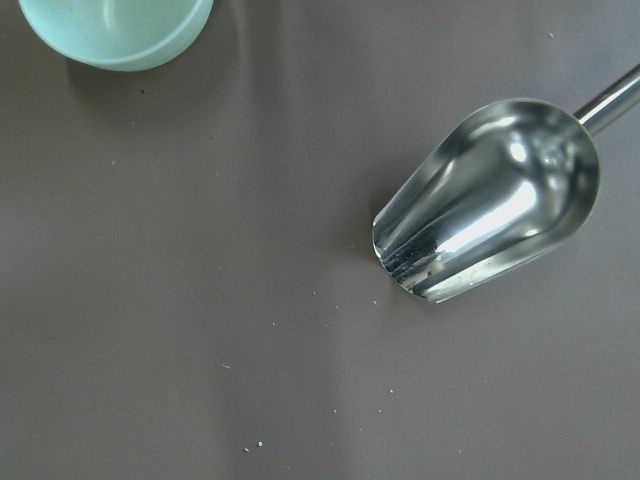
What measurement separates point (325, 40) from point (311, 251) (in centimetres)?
15.5

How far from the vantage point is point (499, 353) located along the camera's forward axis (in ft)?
1.048

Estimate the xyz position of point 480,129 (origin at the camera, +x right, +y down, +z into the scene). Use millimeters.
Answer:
(100, -69, 292)

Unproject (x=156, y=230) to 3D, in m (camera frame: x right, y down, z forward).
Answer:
(-0.123, -0.006, 0.347)

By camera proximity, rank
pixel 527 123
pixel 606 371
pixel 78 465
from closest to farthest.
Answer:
pixel 527 123 → pixel 606 371 → pixel 78 465

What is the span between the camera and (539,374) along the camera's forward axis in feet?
1.039

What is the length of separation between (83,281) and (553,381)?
34.7 centimetres

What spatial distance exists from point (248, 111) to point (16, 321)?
240mm

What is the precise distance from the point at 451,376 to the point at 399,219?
11.6cm

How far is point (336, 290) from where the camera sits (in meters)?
0.332

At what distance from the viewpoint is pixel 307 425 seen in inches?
13.02

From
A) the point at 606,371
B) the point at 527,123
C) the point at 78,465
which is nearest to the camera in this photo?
the point at 527,123

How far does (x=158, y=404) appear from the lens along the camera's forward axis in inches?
13.45

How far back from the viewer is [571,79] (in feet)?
1.056

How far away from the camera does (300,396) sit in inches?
13.07

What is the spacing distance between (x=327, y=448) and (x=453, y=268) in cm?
15.6

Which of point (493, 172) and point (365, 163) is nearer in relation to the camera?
point (493, 172)

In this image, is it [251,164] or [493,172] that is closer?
[493,172]

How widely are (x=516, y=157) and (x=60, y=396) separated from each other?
0.369 m

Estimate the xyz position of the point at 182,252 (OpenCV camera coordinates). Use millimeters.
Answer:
(-103, 10, 344)

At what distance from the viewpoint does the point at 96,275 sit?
0.350 meters

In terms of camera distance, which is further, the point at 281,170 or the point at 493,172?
the point at 281,170

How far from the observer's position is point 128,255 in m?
0.348
